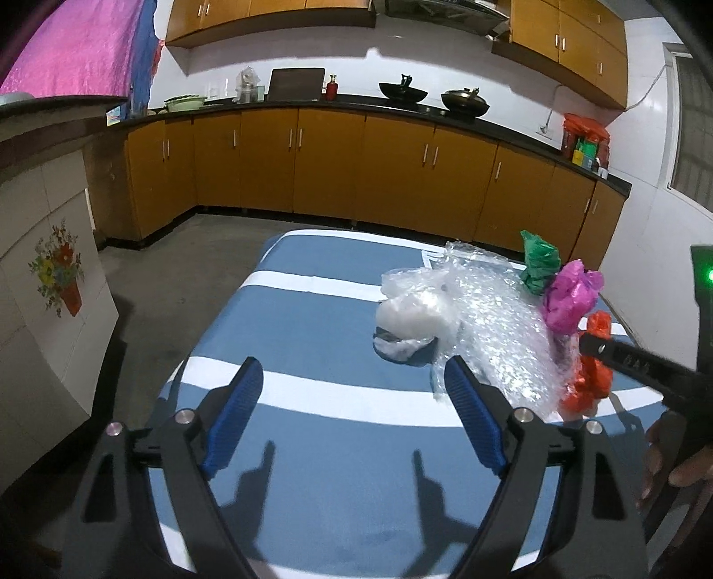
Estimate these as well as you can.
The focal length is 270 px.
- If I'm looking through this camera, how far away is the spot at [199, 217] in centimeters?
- 172 cm
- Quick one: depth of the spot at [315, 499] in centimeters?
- 12 cm
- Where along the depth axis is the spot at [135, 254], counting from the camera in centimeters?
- 125 cm
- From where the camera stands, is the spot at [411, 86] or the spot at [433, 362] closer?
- The spot at [433, 362]
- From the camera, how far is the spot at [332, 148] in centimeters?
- 138 cm
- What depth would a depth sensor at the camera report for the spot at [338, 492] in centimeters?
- 12 cm
